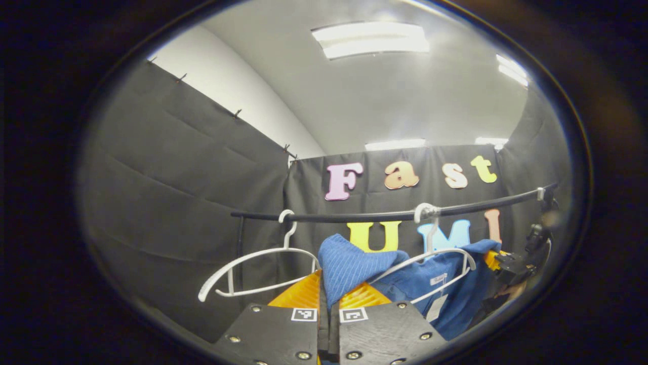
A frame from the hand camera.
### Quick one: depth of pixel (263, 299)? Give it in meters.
0.814m

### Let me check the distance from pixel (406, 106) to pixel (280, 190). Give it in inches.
85.2in

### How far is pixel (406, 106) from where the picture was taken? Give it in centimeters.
190.6cm

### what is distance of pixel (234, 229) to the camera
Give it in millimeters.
870mm

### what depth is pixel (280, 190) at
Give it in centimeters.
131.8cm

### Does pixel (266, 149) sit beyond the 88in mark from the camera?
no

